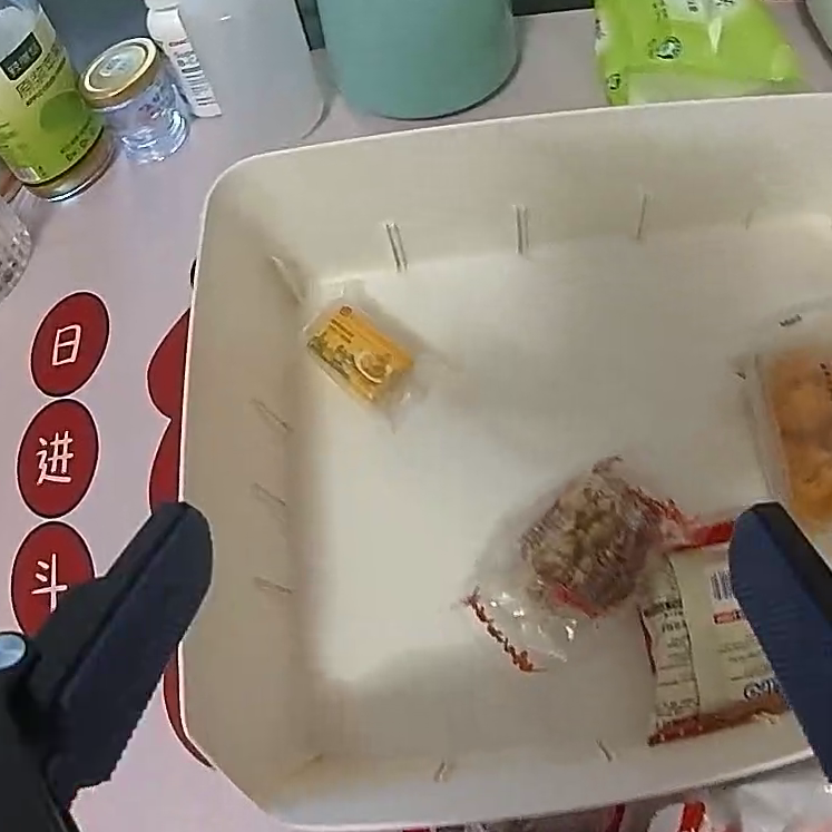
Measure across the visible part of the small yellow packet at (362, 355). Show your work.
Physical span ~ 3.0 cm
Edges: (339, 384), (383, 329)
Span in the image = sqrt((383 - 339)**2 + (384 - 329)**2) = 70 px
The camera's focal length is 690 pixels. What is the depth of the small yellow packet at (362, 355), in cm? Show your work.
Distance = focal length * physical span / span in the image = 690 * 3.0 / 70 = 29.6 cm
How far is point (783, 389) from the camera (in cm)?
25.3
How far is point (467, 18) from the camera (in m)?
0.34
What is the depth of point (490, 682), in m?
0.24
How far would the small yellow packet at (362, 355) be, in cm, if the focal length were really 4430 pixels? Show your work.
Distance = focal length * physical span / span in the image = 4430 * 3.0 / 70 = 189.9 cm
